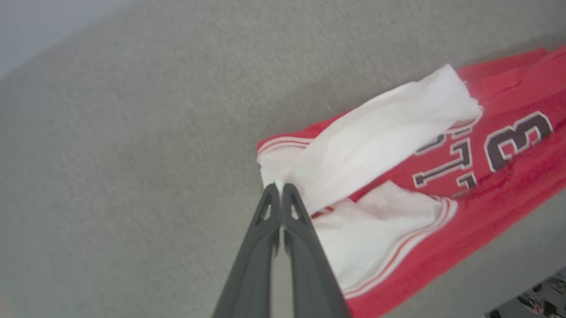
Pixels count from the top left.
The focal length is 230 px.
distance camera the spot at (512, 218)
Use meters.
0.215
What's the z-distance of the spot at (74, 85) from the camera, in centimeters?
24.1
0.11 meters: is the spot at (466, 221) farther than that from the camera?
yes
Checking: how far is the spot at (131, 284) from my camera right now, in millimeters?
229
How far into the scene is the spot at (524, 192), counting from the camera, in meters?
0.209
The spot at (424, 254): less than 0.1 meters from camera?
no
